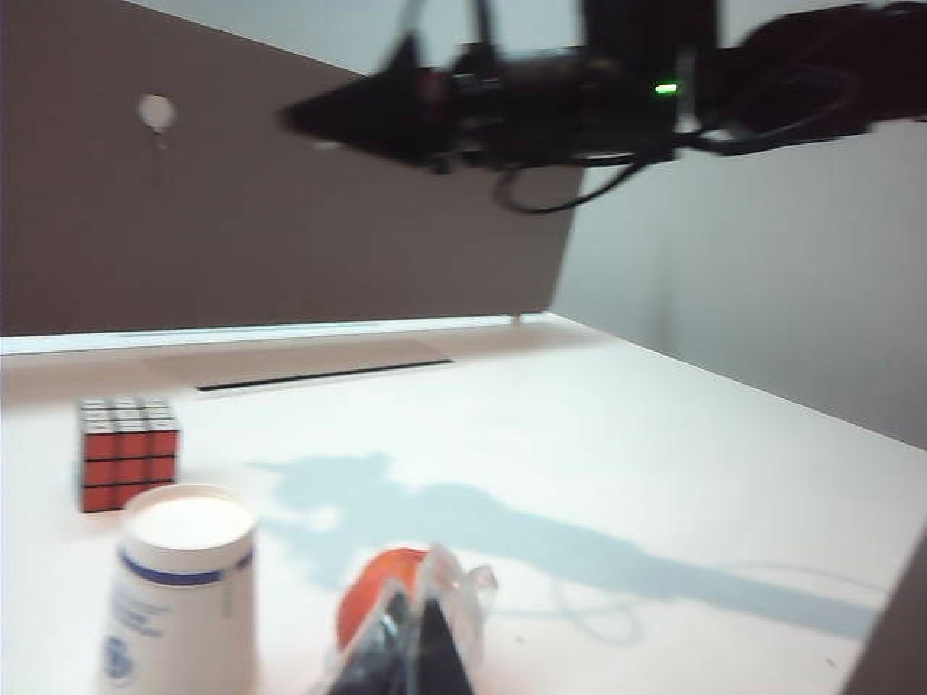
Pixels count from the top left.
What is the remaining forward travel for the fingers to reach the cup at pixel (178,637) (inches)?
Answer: About 4.5 in along the axis.
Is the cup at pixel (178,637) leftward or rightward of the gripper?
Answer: That's left.
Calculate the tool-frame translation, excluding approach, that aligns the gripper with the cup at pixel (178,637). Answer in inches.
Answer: It's 4.5 in left and 6.2 in down in the gripper's frame.
